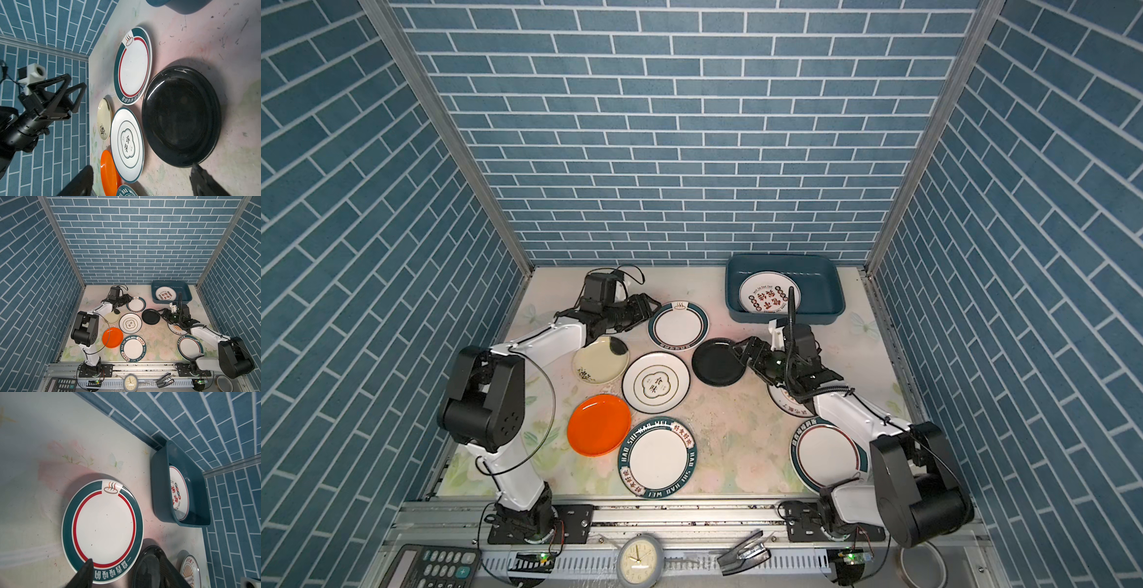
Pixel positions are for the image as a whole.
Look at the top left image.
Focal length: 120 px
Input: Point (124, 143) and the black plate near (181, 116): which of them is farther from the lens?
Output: point (124, 143)
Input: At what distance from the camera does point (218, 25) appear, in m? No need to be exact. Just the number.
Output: 0.15
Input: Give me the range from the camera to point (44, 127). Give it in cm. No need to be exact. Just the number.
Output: 28
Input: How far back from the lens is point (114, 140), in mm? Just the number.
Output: 385
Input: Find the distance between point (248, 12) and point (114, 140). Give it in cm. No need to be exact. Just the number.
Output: 39
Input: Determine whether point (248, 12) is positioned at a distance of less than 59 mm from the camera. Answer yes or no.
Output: No
